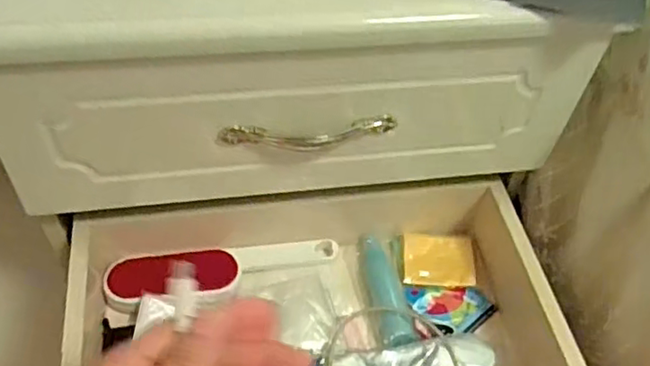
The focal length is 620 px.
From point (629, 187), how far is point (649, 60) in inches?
4.14

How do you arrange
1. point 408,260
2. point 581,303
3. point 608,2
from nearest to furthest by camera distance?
point 608,2 < point 581,303 < point 408,260

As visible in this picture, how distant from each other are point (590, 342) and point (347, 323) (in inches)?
8.94

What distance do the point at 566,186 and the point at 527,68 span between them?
16.4 centimetres

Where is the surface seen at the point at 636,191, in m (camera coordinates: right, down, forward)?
(0.259, 0.007, 0.517)

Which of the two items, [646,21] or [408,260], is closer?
[646,21]

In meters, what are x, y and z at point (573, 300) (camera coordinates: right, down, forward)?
(0.241, 0.114, 0.605)

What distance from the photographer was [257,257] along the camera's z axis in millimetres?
648

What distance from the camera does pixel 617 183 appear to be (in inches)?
21.05

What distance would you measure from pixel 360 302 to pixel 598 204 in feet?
0.80

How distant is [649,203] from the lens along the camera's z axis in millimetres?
507

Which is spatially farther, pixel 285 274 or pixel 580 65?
pixel 285 274

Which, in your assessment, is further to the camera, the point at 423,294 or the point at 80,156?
the point at 423,294

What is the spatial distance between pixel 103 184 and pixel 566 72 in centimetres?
40.2

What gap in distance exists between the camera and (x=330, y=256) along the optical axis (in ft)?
2.19

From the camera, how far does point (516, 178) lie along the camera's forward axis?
67.0 cm

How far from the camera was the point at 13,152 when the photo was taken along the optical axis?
1.567 feet

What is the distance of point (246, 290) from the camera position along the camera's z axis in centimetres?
62.3

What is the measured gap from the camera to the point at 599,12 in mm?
472

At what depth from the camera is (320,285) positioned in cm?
64.2

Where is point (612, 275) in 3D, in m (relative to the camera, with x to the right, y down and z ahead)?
(0.250, 0.081, 0.540)

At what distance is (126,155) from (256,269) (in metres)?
0.19

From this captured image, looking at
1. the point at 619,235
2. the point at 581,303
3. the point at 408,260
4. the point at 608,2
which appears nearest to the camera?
the point at 608,2
